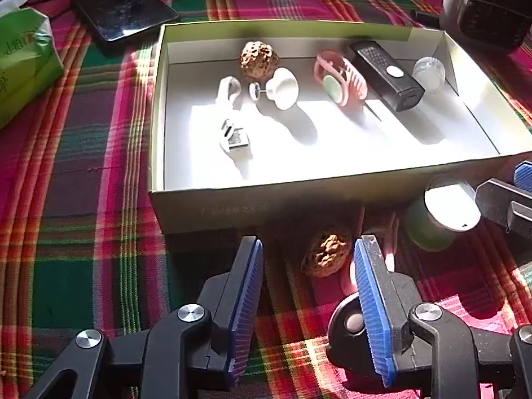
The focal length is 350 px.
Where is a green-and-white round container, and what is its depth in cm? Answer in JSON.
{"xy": [444, 211], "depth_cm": 16.1}
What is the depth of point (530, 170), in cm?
16.3
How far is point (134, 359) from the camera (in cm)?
6.4
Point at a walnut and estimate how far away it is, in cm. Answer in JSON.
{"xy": [259, 55], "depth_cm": 22.4}
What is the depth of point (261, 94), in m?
0.237
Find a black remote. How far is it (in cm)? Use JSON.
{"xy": [385, 68], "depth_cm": 24.9}
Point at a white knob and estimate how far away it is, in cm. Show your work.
Pixel: (283, 93)
Edges: (268, 79), (286, 109)
Apparent size = √((286 - 268)² + (109 - 79)²) = 35 px
Real size ≈ 2.2 cm
Distance from the camera = focal length · real size / apparent size = 350 · 2.2 / 35 = 22.0 cm
